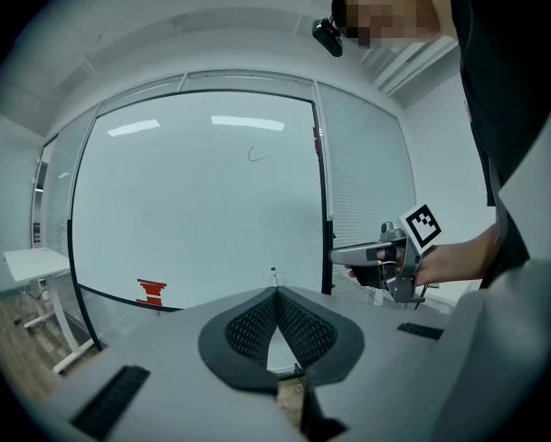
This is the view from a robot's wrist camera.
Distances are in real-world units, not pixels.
direct distance the point at <349, 255>–the point at <312, 254> ... 28.9 cm
the point at <349, 255> depth estimate ... 21.1 cm
lens-to-point at <286, 168> distance ... 48.9 cm
